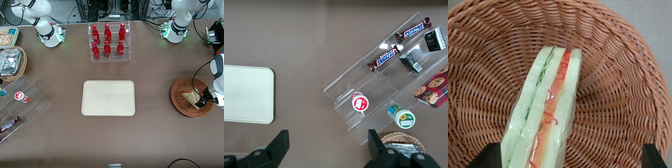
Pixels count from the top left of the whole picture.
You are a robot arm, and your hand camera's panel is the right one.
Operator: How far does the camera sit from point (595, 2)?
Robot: Close to 23.0 cm.
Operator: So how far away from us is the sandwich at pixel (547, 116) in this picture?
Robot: Maybe 21.8 cm.
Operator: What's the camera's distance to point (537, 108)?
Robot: I'd estimate 22.2 cm.
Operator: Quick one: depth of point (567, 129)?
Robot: The camera is 22.8 cm from point (567, 129).
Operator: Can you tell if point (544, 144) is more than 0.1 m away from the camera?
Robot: yes
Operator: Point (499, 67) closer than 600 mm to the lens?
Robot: yes
